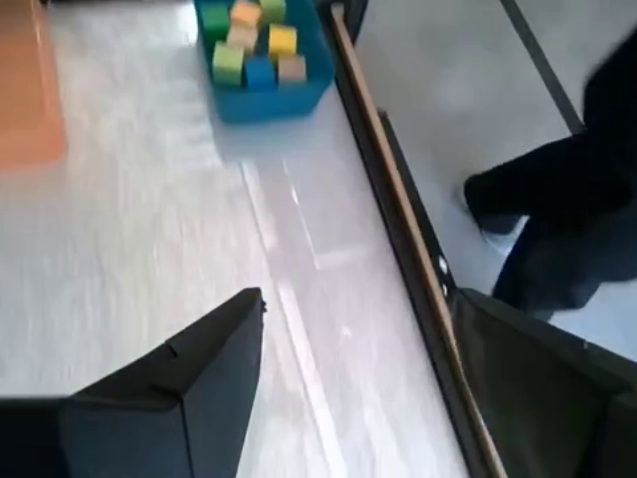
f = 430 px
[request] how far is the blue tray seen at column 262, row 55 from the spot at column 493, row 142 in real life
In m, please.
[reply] It comes to 1.283 m.
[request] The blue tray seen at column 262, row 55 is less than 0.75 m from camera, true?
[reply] Yes
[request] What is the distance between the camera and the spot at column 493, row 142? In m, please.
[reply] The camera is 1.555 m from the spot at column 493, row 142.
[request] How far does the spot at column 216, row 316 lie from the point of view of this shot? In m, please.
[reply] It's about 0.086 m away.
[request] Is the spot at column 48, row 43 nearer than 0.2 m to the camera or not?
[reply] No
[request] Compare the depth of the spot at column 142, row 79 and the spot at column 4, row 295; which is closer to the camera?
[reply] Looks like the spot at column 4, row 295.
